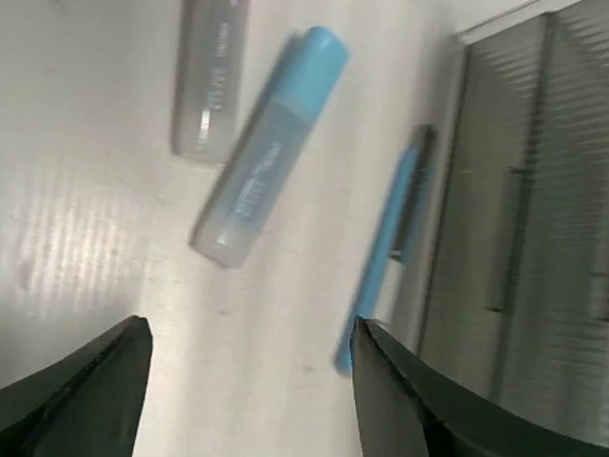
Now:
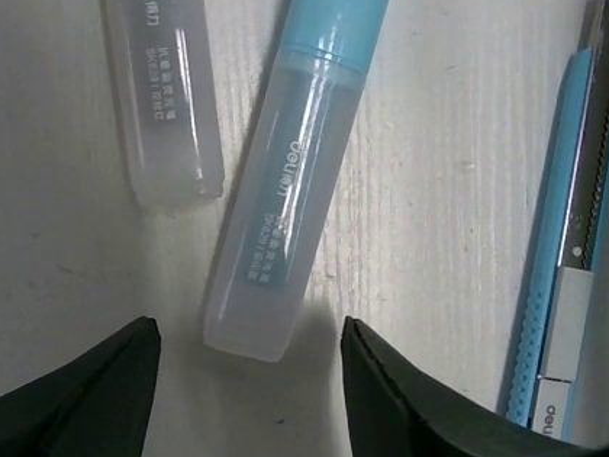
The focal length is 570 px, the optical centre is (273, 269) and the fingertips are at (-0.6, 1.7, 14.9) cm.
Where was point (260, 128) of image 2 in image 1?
[256, 133]
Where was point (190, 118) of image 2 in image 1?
[226, 113]
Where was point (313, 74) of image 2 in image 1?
[290, 112]
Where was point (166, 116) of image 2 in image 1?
[214, 107]
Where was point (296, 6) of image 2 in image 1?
[288, 75]
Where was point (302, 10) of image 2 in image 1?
[292, 79]
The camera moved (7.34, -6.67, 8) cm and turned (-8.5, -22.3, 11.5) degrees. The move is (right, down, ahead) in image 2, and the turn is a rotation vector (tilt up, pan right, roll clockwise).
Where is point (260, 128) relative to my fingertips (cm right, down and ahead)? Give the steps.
In image 1: (256, 133)
Lens distortion: small
Corrected for the turn = (256, 133) rotated by (8.5, 22.3, -11.5) degrees = (451, 11)
Parallax in x = 451 - 260 = 191 px
Pixels from centre = 451 - 273 = 178 px
Depth = (focal length · move right - pixels from centre · move ahead) / parallax = (570 · 7.34 - 178 · 8) / 191 = (4183.8 - 1424) / 191 = 2759.8 / 191 = 14.4 cm
Right of the camera = (x - centre x) · depth / focal length = (260 - 273) · 14.4 / 570 = -0.3 cm
Down from the camera = (y - centre y) · depth / focal length = (128 - 269) · 14.4 / 570 = -3.6 cm
From the fingertips = (right, down, depth) - fingertips = (-0.3, -3.6, 14.4) - (-0.6, 1.7, 14.9) = (0.3, -5.3, -0.5) cm
Is that point where the fingertips would close? no
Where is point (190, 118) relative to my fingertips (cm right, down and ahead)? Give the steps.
In image 1: (226, 113)
Lens distortion: small
Corrected for the turn = (226, 113) rotated by (8.5, 22.3, -11.5) degrees = (413, 0)
Parallax in x = 413 - 190 = 223 px
Pixels from centre = 413 - 273 = 140 px
Depth = (focal length · move right - pixels from centre · move ahead) / parallax = (570 · 7.34 - 140 · 8) / 223 = (4183.8 - 1120) / 223 = 3063.8 / 223 = 13.7 cm
Right of the camera = (x - centre x) · depth / focal length = (190 - 273) · 13.7 / 570 = -2.0 cm
Down from the camera = (y - centre y) · depth / focal length = (118 - 269) · 13.7 / 570 = -3.6 cm
From the fingertips = (right, down, depth) - fingertips = (-2.0, -3.6, 13.7) - (-0.6, 1.7, 14.9) = (-1.4, -5.3, -1.2) cm
Is that point where the fingertips would close? no
